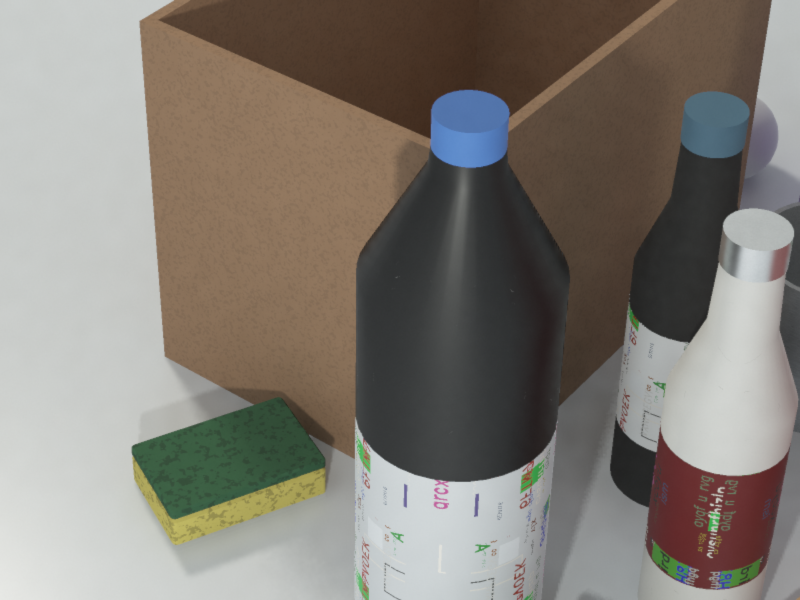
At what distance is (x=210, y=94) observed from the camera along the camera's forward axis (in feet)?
3.222

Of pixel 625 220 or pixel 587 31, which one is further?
pixel 587 31

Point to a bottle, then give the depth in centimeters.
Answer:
(458, 374), 79.2 centimeters

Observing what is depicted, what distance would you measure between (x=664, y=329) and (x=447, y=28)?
334 millimetres

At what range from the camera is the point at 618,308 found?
1.113 metres

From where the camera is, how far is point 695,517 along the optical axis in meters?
0.914

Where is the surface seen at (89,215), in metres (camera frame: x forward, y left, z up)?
(1.228, 0.192, 0.052)

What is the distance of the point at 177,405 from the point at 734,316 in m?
0.361

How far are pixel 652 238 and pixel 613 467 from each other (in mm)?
150

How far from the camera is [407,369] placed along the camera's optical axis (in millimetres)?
798

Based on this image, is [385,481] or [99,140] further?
[99,140]

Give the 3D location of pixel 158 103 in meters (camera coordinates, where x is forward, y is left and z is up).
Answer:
(1.011, 0.123, 0.100)

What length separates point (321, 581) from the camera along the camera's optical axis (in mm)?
994

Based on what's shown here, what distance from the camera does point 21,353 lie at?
1.125m

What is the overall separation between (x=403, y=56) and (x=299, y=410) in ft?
0.813

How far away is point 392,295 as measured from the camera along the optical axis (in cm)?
78.8

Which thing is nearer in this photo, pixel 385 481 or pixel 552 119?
pixel 385 481

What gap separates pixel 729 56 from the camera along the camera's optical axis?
1.099 m
